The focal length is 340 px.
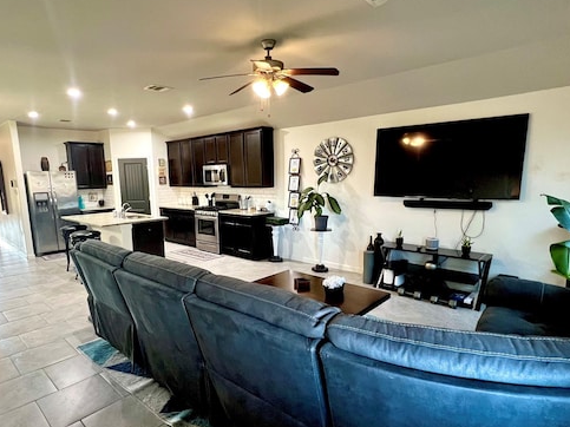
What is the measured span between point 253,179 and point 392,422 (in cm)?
531

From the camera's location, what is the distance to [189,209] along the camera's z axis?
715cm

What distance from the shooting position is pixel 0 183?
697cm

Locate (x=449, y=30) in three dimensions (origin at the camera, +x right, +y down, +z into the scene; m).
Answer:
(1.29, -1.46, 2.90)

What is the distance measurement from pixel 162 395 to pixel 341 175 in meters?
4.07

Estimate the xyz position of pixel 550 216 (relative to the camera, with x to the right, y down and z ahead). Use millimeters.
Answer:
(2841, 45, 3935)

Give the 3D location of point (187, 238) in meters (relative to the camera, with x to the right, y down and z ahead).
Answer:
(-2.17, 0.56, 7.14)

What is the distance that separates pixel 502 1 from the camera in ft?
8.16

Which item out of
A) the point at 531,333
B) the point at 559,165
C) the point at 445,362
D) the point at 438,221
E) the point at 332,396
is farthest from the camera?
the point at 438,221

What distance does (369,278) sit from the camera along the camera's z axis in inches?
190

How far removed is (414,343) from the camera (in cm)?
113

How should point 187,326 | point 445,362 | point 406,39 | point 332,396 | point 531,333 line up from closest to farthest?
point 445,362 < point 332,396 < point 187,326 < point 531,333 < point 406,39

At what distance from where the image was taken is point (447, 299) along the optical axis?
13.6 ft

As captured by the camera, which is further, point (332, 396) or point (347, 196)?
point (347, 196)

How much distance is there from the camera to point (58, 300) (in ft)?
12.7

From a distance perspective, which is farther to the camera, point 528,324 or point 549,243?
point 549,243

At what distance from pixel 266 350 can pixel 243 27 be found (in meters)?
2.39

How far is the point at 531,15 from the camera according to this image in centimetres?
272

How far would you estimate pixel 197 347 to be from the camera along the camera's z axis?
1.79m

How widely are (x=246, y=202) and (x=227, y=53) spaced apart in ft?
12.5

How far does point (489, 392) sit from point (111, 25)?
302 cm

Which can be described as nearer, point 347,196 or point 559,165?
point 559,165

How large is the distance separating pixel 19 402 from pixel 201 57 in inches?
124
